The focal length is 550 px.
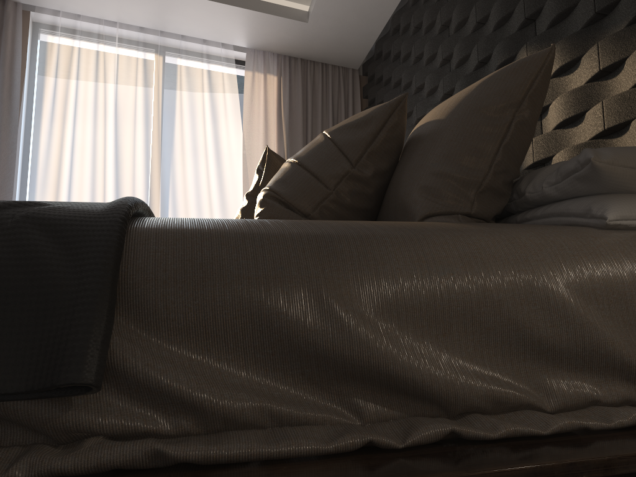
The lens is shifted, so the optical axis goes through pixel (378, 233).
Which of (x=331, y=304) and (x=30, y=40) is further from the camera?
(x=30, y=40)

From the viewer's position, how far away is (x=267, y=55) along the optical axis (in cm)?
434

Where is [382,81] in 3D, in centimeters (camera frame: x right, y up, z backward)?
(4, 115, -415)

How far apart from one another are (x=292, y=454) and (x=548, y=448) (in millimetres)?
322

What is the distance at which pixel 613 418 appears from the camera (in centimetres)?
78

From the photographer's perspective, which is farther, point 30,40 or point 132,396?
point 30,40

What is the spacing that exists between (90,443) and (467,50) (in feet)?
8.22

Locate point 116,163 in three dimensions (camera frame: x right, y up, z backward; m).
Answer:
(-1.81, 0.48, -3.79)

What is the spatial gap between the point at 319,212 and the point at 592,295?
0.78 m

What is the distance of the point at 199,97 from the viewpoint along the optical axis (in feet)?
13.4

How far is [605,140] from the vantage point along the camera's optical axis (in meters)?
1.79

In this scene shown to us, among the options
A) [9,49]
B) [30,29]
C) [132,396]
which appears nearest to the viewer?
[132,396]

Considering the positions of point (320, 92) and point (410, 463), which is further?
point (320, 92)

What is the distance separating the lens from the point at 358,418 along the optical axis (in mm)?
748

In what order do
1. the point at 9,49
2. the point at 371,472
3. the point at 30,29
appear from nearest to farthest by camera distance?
the point at 371,472 → the point at 9,49 → the point at 30,29

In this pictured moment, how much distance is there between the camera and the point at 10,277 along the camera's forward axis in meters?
0.64

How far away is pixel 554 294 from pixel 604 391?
168 millimetres

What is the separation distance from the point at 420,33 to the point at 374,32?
0.75 metres

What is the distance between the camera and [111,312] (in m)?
0.64

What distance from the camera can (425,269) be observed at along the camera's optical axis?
821 mm

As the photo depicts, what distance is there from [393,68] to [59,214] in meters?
3.41

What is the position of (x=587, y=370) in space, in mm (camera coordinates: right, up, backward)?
(326, -214, -851)

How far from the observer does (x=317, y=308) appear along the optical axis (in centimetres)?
74
